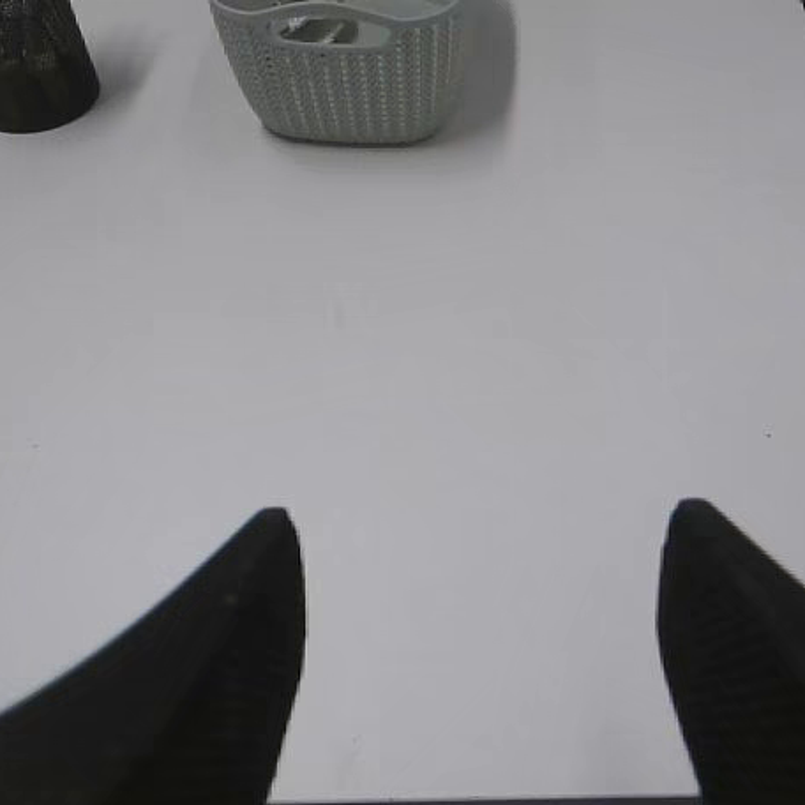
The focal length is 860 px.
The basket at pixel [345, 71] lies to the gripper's left.
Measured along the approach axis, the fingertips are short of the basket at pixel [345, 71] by 41 centimetres.
